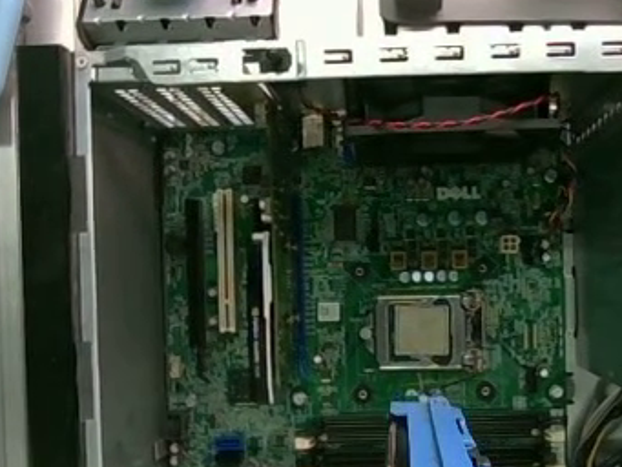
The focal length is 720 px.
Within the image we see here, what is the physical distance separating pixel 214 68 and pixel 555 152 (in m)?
0.229

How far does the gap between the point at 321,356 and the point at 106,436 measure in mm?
156

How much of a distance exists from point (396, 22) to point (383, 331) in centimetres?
19.4

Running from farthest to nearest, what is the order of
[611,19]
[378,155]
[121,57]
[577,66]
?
1. [611,19]
2. [378,155]
3. [121,57]
4. [577,66]

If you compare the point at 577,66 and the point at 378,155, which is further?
the point at 378,155

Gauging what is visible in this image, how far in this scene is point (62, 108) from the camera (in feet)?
1.005

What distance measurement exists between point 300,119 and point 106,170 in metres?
0.130

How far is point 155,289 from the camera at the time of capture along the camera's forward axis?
17.26 inches

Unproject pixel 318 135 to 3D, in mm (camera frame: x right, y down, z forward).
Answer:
(5, -56, 424)

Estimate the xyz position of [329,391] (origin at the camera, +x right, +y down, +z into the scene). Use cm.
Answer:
(1.1, 9.6, 43.4)

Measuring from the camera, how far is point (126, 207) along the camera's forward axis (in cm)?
39.0

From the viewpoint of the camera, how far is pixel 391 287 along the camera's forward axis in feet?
1.421

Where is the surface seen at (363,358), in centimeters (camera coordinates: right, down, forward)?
(3.2, 7.6, 43.3)

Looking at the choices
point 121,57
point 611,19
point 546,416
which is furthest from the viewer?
point 611,19

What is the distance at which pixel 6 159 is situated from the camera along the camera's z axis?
488 millimetres

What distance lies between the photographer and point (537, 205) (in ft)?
1.403

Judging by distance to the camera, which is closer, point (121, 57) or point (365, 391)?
point (121, 57)

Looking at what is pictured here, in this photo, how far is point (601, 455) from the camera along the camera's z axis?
412 mm

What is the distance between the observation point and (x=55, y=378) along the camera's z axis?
0.971 ft

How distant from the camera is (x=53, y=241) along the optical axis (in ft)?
0.986

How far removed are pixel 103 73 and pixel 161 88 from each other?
5.1 cm

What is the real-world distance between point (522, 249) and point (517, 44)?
0.174 metres

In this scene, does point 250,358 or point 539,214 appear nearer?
point 250,358
